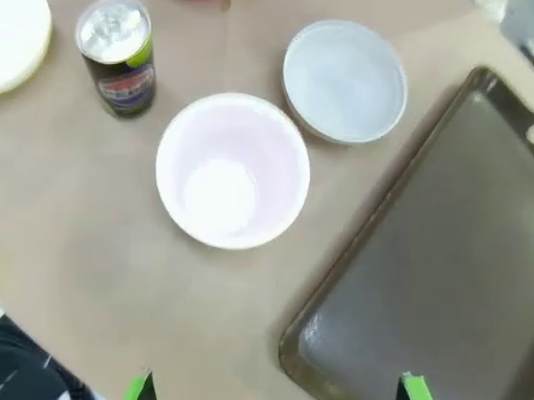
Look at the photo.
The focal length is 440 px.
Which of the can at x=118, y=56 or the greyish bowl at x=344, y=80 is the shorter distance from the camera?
The can.

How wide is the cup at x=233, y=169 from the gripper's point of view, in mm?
124 mm.

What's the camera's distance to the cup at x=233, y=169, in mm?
380 mm.

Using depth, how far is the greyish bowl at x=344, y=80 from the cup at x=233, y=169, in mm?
142 mm.

